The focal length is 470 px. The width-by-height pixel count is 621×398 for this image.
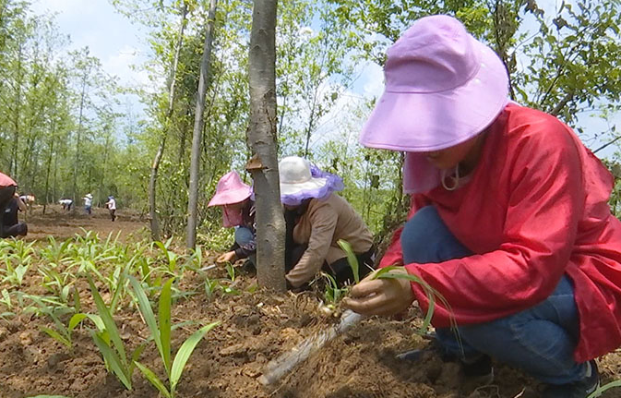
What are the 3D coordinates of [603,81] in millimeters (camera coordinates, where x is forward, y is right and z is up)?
(2739, 1701, 681)

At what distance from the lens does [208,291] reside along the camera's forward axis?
2032 millimetres

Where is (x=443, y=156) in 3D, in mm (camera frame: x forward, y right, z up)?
(1206, 341, 109)

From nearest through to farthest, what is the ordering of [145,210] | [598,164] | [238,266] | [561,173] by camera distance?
1. [561,173]
2. [598,164]
3. [238,266]
4. [145,210]

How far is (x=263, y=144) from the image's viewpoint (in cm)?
220

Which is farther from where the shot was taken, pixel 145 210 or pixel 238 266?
pixel 145 210

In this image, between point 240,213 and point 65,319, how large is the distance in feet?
5.31

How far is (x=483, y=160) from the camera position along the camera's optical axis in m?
1.22

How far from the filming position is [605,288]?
1161 millimetres

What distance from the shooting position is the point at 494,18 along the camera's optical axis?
302cm

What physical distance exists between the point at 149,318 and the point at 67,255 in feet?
6.70

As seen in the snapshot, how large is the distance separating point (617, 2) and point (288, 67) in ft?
19.7

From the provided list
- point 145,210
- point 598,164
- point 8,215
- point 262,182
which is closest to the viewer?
point 598,164

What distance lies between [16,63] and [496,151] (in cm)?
1744

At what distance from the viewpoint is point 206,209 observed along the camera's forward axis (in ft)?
22.4

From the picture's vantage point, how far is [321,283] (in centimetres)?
258

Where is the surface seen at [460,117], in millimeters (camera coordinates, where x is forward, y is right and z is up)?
(1095, 350, 189)

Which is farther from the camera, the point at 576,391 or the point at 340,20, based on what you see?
the point at 340,20

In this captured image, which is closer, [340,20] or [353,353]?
[353,353]

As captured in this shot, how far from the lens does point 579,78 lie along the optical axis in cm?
268

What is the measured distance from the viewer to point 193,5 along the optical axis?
6.08 m

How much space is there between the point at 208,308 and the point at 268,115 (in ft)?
3.01

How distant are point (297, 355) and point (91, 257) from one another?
185 cm
